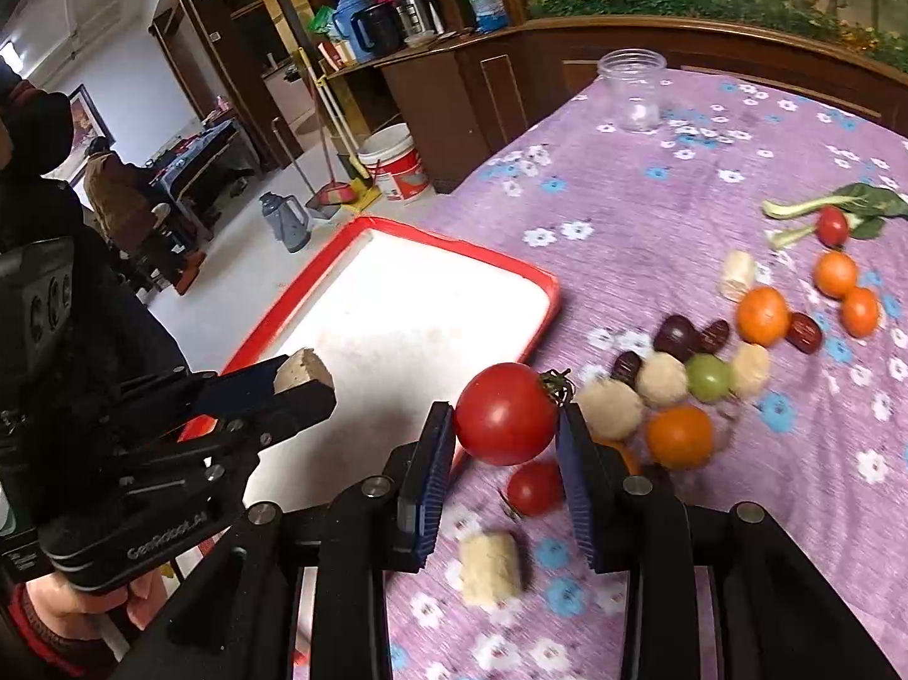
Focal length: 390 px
Query: With a close-up lens at one fixed working distance, which of the white bucket at (389, 155) or the red tomato at (504, 413) would take less scanning to image completely? Format: JSON
Result: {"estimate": "the red tomato"}
Query: Suppose a drawer is sized exactly for the red tomato at (504, 413). Could the white bucket at (389, 155) go in it? Format: JSON
Result: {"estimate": "no"}
